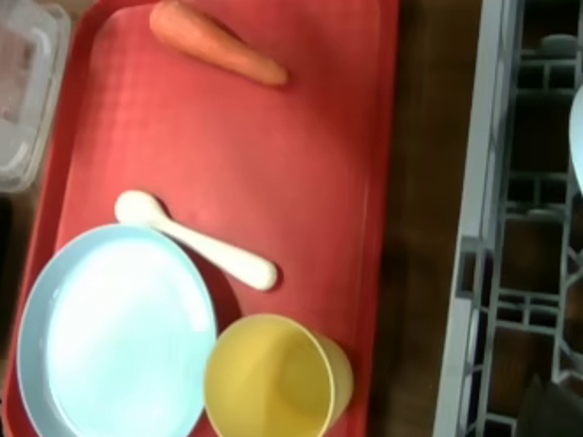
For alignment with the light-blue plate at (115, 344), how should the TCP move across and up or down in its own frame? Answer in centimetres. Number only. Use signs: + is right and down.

(-11.3, 22.1)

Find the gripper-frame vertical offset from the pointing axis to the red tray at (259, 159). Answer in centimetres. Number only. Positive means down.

8.3

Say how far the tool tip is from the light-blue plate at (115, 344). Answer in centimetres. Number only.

38.0

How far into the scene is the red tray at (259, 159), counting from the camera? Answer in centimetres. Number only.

43.3

